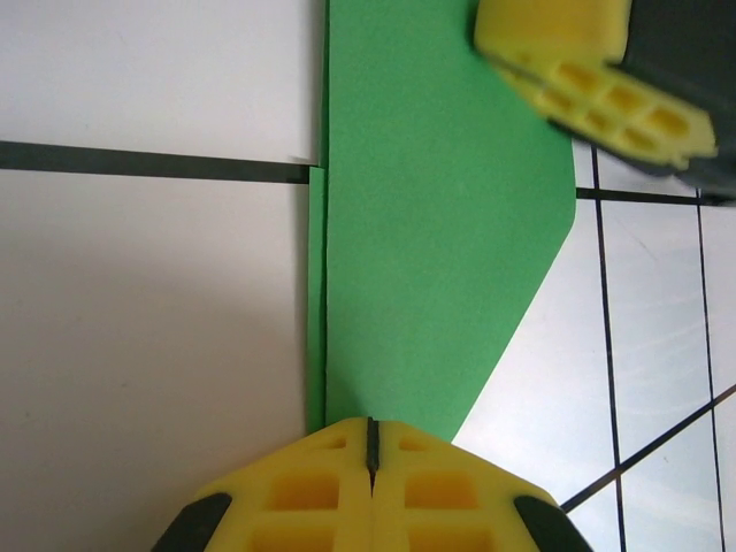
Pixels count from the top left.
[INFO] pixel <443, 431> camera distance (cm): 11.0
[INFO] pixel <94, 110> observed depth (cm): 7.0
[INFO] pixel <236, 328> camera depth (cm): 8.2
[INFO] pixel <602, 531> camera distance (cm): 15.5
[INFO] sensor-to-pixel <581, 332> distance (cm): 15.2
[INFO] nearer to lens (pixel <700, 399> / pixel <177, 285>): pixel <177, 285>
